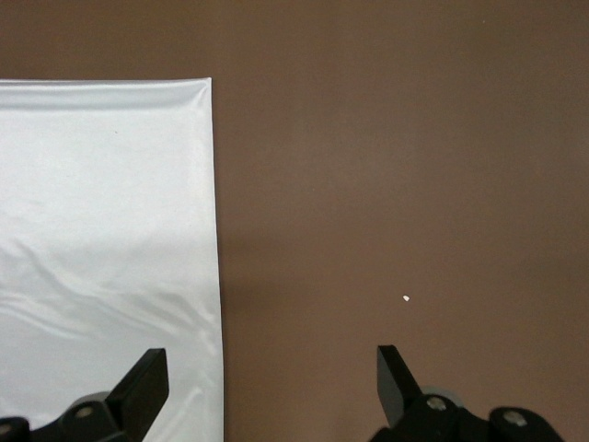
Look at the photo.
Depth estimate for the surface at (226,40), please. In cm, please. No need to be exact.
54 cm
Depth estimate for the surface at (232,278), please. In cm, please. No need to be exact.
57 cm
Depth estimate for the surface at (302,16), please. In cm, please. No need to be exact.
55 cm
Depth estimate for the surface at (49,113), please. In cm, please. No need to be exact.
54 cm
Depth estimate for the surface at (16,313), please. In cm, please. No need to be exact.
56 cm
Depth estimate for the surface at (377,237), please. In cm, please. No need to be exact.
58 cm
